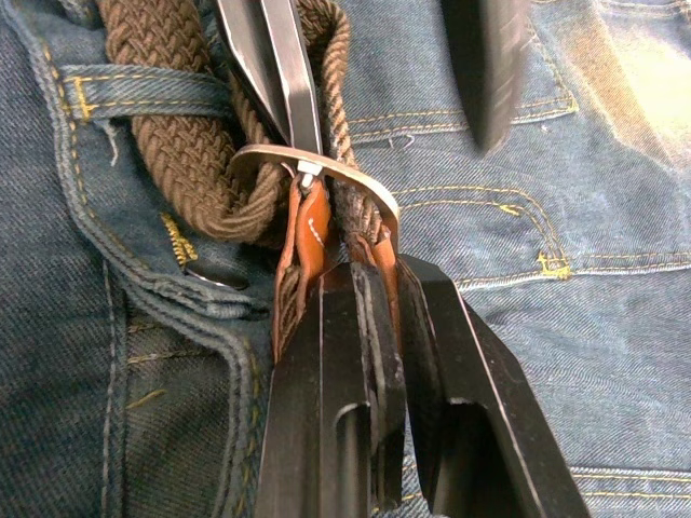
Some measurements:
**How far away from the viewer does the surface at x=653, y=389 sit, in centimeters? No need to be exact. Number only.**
18

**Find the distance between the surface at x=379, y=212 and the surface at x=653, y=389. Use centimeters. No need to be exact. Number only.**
16

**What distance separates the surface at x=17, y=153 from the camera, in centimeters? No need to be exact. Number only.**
11

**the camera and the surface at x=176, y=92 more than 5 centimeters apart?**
Yes

